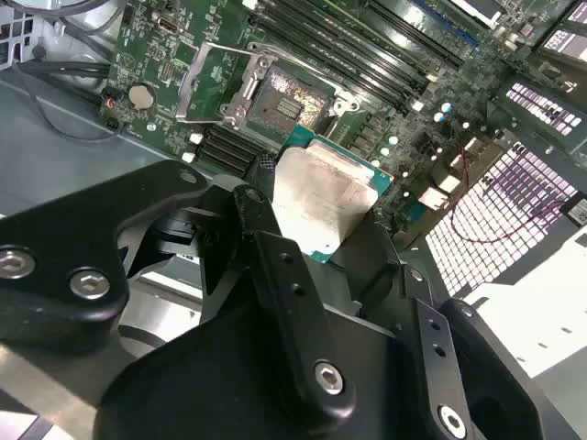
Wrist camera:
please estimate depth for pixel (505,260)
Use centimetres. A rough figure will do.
It's roughly 25 centimetres from the lens.
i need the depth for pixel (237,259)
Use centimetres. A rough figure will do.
That's 10 centimetres.
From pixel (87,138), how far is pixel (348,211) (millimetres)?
My estimate is 248 millimetres.
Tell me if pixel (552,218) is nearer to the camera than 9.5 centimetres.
Nope
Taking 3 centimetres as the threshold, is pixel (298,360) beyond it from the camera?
Yep
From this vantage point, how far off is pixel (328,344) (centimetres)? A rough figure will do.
Depth: 7 centimetres.
